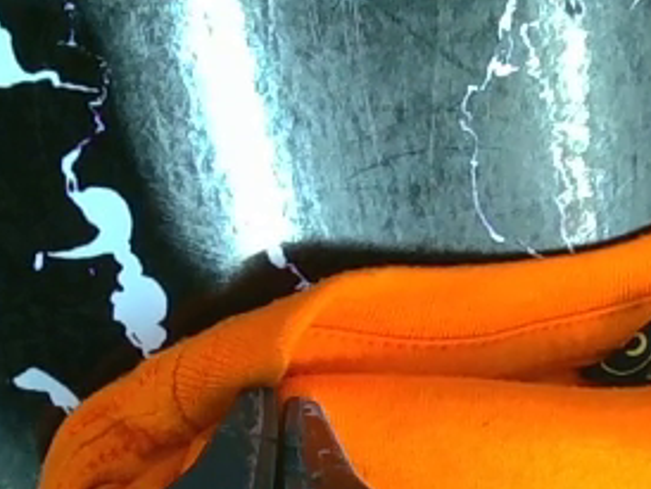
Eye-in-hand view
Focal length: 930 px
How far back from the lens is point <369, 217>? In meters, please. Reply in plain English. 0.151 metres or so.
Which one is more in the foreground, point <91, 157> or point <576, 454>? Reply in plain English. It looks like point <91, 157> is nearer.
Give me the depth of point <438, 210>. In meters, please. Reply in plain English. Roughly 0.155 metres from the viewpoint.
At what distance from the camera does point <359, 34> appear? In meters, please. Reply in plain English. Estimated at 0.141 metres.
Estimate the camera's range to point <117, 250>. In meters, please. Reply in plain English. 0.140 metres, roughly.
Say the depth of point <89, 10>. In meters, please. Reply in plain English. It's roughly 0.128 metres from the lens.
